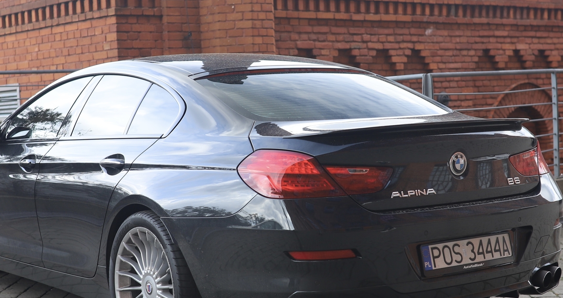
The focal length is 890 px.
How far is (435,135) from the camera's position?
158 inches

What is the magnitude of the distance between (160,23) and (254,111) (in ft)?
21.3

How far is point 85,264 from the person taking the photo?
478 cm

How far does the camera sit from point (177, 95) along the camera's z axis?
4.51 m

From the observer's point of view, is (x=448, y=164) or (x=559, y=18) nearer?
(x=448, y=164)

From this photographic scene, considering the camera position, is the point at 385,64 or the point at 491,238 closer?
the point at 491,238

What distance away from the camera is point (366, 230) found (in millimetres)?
3704

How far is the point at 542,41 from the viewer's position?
15151mm

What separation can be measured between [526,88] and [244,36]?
236 inches

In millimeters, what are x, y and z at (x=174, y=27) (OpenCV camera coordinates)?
(-1244, -1413, 10414)

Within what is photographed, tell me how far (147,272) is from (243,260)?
0.73 meters

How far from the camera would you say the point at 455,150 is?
4042 mm

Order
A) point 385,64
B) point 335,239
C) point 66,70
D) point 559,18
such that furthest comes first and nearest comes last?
point 559,18 → point 385,64 → point 66,70 → point 335,239

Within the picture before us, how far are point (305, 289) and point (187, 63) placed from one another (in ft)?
5.55

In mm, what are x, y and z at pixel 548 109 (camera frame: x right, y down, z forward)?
(4468, -662, 14951)

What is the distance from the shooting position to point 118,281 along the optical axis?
449 centimetres

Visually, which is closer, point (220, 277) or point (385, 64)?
point (220, 277)

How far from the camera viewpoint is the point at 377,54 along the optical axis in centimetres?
1267

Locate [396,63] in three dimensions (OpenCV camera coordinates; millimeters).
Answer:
(1646, -1225, 12845)

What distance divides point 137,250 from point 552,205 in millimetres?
2070

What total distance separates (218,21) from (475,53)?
17.3 ft

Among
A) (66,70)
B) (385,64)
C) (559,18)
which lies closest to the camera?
(66,70)

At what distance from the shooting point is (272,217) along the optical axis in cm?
370
